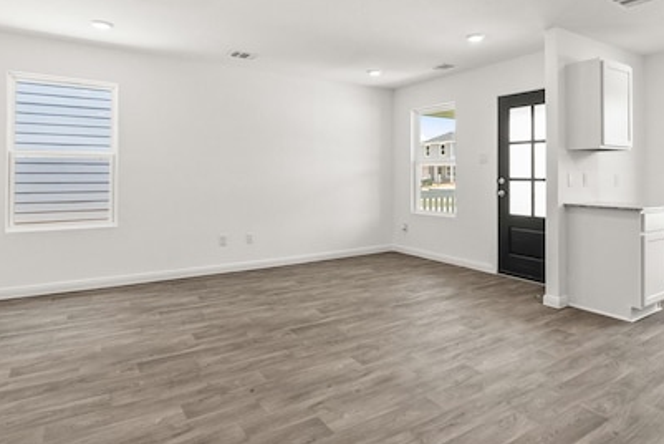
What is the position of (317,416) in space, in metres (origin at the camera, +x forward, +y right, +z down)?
(2.39, -0.06, 0.96)

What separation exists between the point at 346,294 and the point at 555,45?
124 inches

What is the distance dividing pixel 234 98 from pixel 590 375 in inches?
191

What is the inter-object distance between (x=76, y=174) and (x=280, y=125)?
2.39m

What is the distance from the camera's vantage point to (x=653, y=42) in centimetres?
419

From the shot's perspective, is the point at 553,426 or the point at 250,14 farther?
the point at 250,14

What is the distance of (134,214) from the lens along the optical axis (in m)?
5.32

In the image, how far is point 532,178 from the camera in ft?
16.4

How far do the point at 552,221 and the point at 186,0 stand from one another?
3676 mm

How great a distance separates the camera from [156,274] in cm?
545

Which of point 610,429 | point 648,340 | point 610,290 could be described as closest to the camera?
point 610,429

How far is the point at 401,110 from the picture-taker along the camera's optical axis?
22.6 ft

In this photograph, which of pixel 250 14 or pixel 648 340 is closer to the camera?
pixel 648 340

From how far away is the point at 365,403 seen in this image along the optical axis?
8.18 ft

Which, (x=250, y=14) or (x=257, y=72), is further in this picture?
(x=257, y=72)

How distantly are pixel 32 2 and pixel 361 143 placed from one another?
4229 millimetres

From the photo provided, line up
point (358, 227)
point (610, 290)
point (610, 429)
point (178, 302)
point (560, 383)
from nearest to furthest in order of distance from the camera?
point (610, 429), point (560, 383), point (610, 290), point (178, 302), point (358, 227)

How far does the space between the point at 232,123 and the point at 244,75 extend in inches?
25.2

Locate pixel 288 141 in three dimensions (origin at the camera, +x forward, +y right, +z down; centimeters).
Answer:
(621, -56, -112)

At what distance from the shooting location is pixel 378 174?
23.1 ft

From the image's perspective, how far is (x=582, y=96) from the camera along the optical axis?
3.90 meters

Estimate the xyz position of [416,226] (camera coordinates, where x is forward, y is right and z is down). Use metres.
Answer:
(6.77, 1.30, 0.04)

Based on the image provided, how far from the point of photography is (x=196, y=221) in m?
5.65
